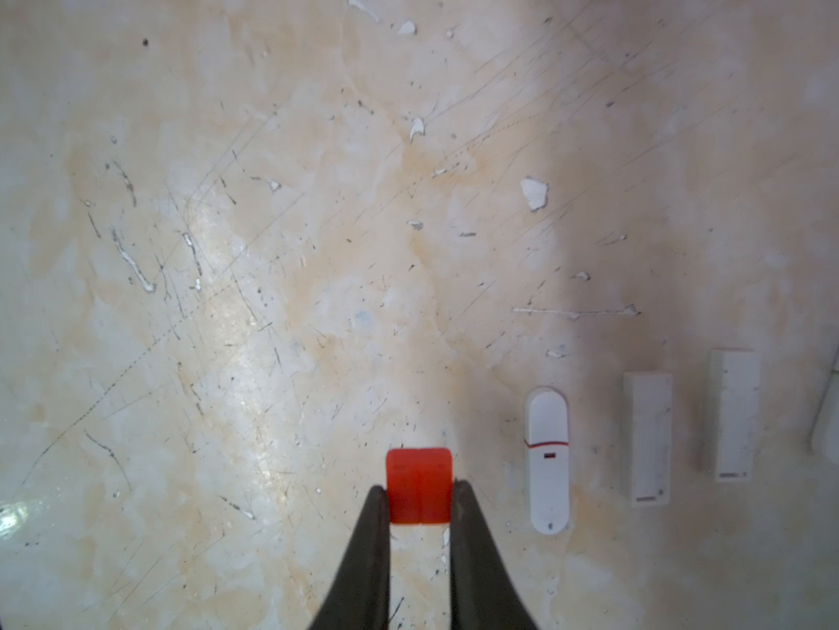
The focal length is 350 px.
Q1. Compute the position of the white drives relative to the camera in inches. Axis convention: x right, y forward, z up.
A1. (2.3, 6.0, -2.5)

